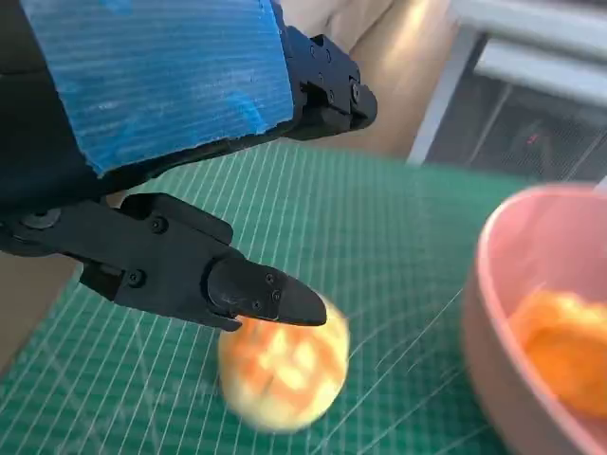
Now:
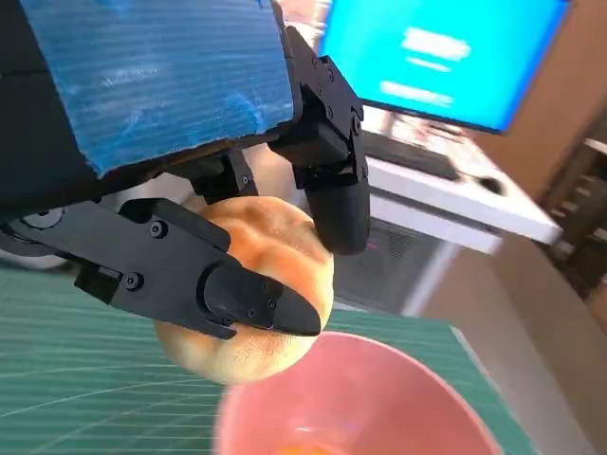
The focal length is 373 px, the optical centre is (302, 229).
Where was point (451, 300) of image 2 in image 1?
out of view
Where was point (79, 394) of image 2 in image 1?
[285, 241]
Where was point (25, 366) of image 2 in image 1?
[233, 211]
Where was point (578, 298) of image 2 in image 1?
out of view
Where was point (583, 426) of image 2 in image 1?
out of view
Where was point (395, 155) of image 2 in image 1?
out of view
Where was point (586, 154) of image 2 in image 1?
out of view
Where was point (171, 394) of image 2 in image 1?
[371, 250]
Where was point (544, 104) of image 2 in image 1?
out of view
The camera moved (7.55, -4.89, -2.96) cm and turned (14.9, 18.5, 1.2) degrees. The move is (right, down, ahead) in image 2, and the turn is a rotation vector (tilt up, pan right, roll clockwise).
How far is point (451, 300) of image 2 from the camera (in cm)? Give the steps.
In image 1: out of view, so can't triangulate
Depth by eye ≈ 194.5 cm
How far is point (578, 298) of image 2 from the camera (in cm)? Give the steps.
In image 1: out of view, so can't triangulate
Depth by eye ≈ 240.7 cm
